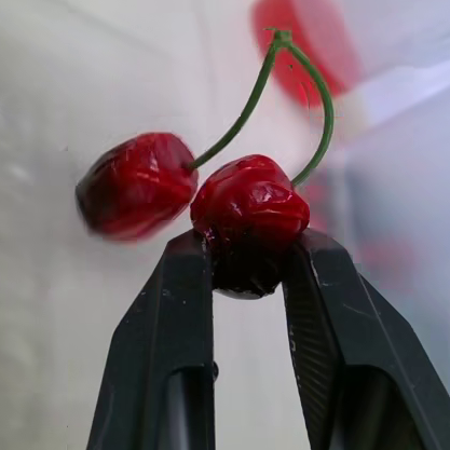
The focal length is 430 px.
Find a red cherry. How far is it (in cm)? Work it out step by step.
Location: (247, 210)
Opposite edges: (232, 162), (274, 287)
Size in the image = √((274 − 232)² + (287 − 162)²) = 132 px
Actual size ≈ 2.8 cm
Distance from the camera = focal length × actual size ÷ size in the image = 430 × 2.8 ÷ 132 = 9.1 cm
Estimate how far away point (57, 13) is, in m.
0.29
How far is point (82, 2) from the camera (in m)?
0.31
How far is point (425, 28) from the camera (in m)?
0.43
